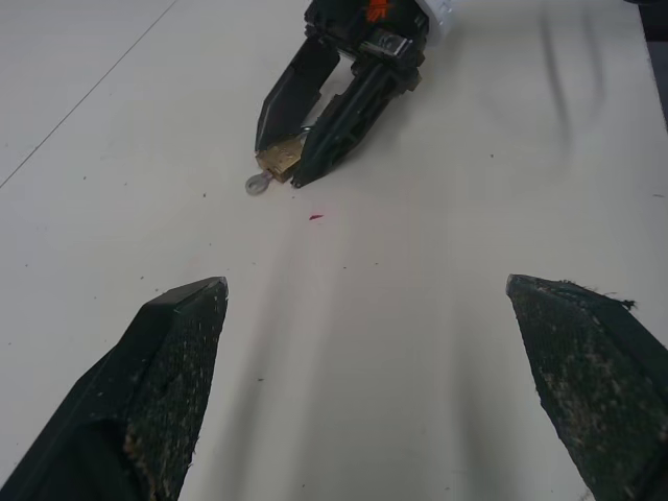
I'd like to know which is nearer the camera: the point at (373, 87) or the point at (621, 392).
the point at (621, 392)
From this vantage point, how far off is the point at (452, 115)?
23.4 centimeters
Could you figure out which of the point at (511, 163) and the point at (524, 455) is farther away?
the point at (511, 163)
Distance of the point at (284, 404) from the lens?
15.5 centimeters
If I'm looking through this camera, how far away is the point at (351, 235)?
19.7 centimeters
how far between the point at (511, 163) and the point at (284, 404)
15.9 centimeters
